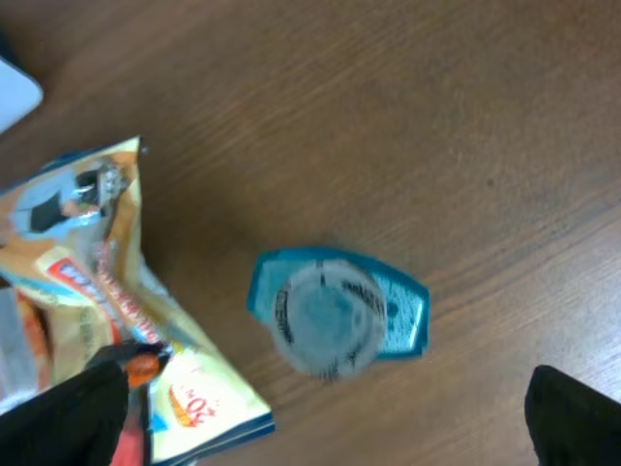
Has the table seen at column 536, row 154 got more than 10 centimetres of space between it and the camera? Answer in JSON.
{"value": true}
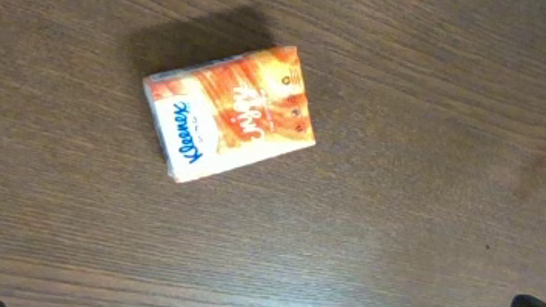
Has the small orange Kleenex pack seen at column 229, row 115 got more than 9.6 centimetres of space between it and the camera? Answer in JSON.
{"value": true}
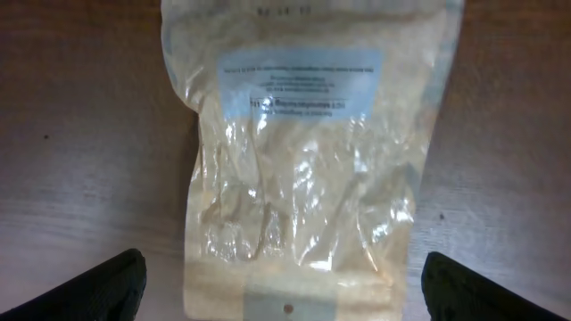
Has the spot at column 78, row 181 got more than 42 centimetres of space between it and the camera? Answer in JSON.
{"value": false}
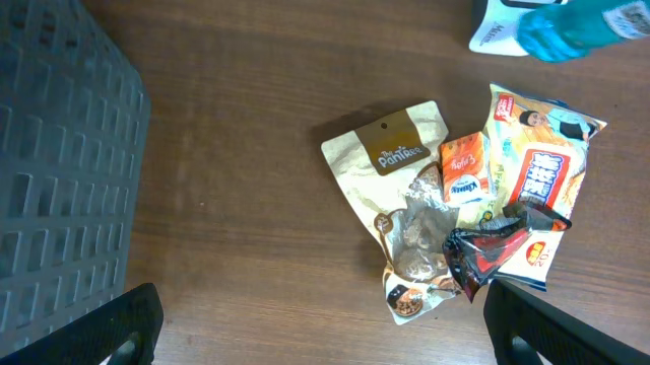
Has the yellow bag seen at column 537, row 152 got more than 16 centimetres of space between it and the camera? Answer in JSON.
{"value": true}
